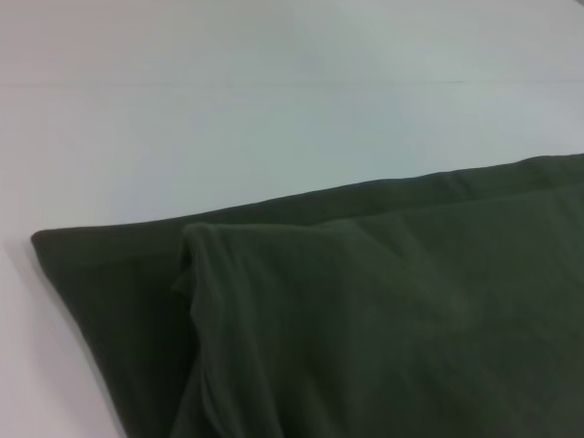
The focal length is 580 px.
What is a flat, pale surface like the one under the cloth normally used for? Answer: It is normally used as a place to put things down or work on them.
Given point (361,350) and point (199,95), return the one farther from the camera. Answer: When point (361,350) and point (199,95) are compared by camera distance, the farther is point (199,95).
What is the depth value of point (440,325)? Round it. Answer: From the lens, point (440,325) is about 0.27 meters away.
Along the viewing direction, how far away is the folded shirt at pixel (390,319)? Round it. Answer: Judging by eye, the folded shirt at pixel (390,319) is 0.25 meters from the camera.
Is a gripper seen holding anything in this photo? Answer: No, no gripper is visible
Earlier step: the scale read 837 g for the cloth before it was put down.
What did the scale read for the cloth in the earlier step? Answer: 837 g
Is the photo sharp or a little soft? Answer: A little soft
